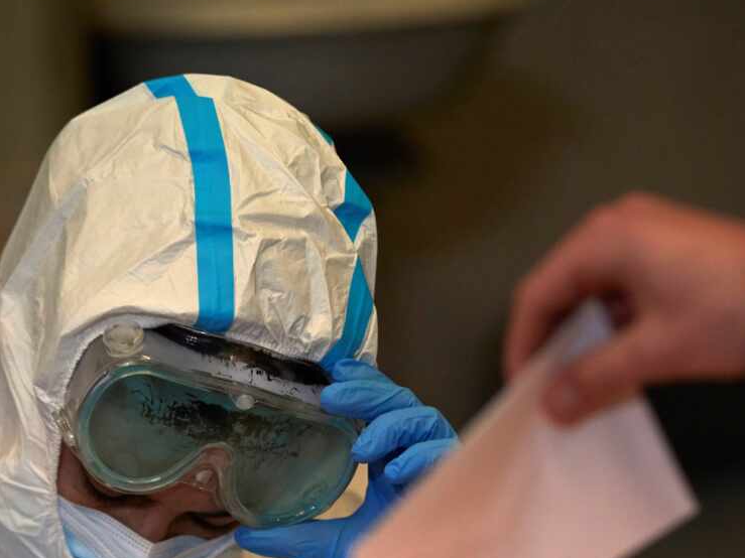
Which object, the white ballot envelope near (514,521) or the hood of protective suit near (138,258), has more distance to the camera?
Comparing the hood of protective suit near (138,258) and the white ballot envelope near (514,521), the more distant object is the hood of protective suit.
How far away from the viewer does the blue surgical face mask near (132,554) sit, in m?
Relative to the camera, the blue surgical face mask near (132,554) sits at a depth of 1.62 metres.
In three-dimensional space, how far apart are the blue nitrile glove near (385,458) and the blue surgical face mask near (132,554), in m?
The blue nitrile glove near (385,458) and the blue surgical face mask near (132,554) sit about 0.16 metres from each other.
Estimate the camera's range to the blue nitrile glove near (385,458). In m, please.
Looking through the camera, the blue nitrile glove near (385,458) is about 1.64 metres away.
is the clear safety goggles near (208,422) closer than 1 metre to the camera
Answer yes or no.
No.
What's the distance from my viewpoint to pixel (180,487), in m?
Relative to the camera, pixel (180,487) sits at a depth of 1.62 metres.
